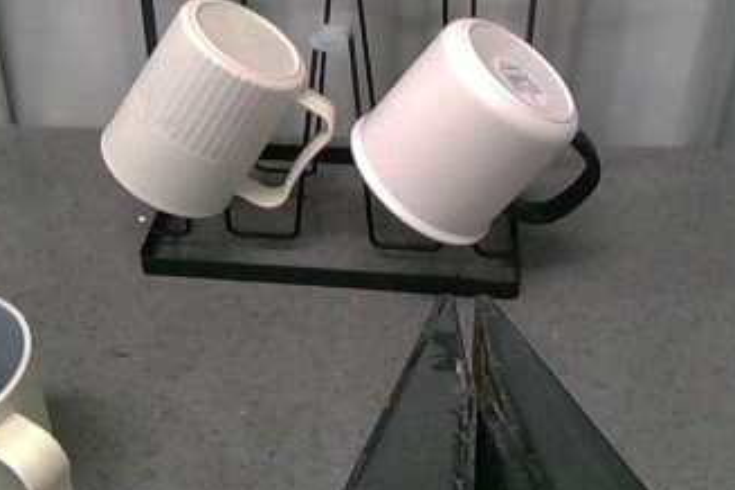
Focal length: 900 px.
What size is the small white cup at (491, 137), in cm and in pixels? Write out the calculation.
Actual size ~ 11.4 cm
Endpoints: (409, 225), (554, 71)
Apparent size = sqrt((554 - 409)**2 + (225 - 71)**2) = 212 px
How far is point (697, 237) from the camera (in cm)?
59.0
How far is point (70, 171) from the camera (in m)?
0.641
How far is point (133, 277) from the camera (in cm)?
54.1
